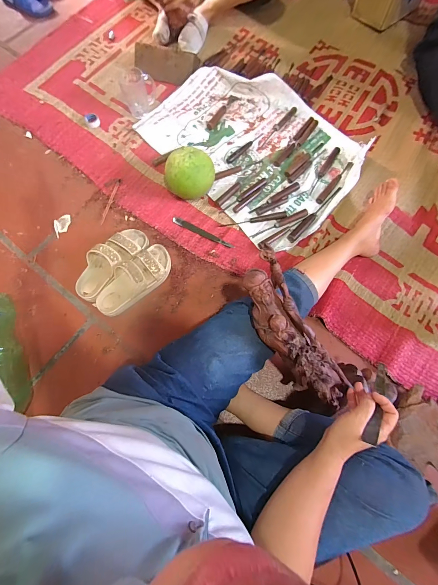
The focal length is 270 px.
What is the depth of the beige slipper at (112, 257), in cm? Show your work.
Edge pixels: (138, 230), (77, 295)
Actual size across the line of sight: about 23.6 cm
Size in pixels = sqrt((138 - 77)^2 + (295 - 230)^2) = 89 px
Depth = focal length * actual size / size in pixels = 270 * 23.6 / 89 = 71.6 cm
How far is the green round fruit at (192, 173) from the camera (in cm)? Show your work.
Edge pixels: (188, 146), (188, 200)
Actual size across the line of sight: about 15.2 cm
Size in pixels = 200 - 146 = 54 px
Depth = focal length * actual size / size in pixels = 270 * 15.2 / 54 = 76.0 cm
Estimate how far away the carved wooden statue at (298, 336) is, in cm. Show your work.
Edge pixels: (254, 269), (336, 409)
Actual size across the line of sight: about 32.1 cm
Size in pixels = sqrt((336 - 254)^2 + (409 - 269)^2) = 162 px
Depth = focal length * actual size / size in pixels = 270 * 32.1 / 162 = 53.5 cm
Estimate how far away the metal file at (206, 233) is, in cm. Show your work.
Edge pixels: (172, 218), (232, 247)
Actual size across the line of sight: about 19.5 cm
Size in pixels = sqrt((232 - 172)^2 + (247 - 218)^2) = 67 px
Depth = focal length * actual size / size in pixels = 270 * 19.5 / 67 = 78.6 cm
